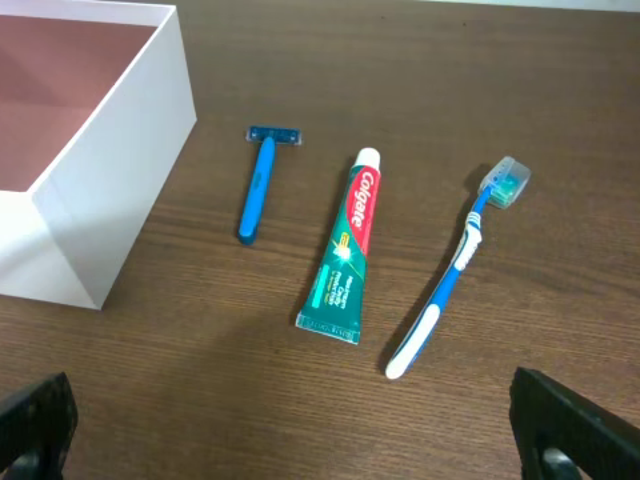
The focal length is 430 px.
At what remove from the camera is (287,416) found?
0.208m

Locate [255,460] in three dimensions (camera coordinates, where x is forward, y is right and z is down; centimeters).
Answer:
(19.4, -3.0, 10.0)

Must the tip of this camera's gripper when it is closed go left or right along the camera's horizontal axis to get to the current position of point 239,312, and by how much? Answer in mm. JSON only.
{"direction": "left", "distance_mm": 37}

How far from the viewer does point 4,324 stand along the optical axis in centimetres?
22.7

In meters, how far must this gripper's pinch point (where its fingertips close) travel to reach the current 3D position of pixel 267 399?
0.127

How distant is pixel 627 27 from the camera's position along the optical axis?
501 mm

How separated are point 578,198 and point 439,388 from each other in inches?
7.36

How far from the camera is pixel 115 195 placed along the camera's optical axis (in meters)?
0.238

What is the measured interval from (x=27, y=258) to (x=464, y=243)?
0.803 ft

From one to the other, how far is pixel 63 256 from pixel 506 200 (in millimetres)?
271

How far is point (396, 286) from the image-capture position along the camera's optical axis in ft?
0.859

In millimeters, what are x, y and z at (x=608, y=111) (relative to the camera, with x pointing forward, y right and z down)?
(392, 247, -111)

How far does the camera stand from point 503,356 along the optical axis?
237 millimetres

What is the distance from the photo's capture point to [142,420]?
0.201 meters

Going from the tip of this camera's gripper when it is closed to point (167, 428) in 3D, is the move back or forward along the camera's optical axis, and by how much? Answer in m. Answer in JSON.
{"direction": "forward", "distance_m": 0.105}

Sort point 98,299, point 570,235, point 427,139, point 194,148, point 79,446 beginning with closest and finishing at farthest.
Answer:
point 79,446 → point 98,299 → point 570,235 → point 194,148 → point 427,139

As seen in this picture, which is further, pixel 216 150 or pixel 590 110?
pixel 590 110

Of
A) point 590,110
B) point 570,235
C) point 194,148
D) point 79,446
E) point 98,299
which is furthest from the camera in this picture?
point 590,110

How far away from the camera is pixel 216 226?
28.3cm

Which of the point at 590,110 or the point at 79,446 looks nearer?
the point at 79,446

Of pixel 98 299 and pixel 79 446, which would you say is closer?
pixel 79 446

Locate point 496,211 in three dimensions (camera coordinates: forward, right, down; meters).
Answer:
(0.306, 0.120, -0.020)

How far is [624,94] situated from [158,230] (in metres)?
0.423

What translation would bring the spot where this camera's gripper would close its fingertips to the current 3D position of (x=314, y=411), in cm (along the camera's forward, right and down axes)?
(11.6, 0.5, 4.9)

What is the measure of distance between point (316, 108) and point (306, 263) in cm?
16.9

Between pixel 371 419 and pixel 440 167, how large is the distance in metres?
0.198

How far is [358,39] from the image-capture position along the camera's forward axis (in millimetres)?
465
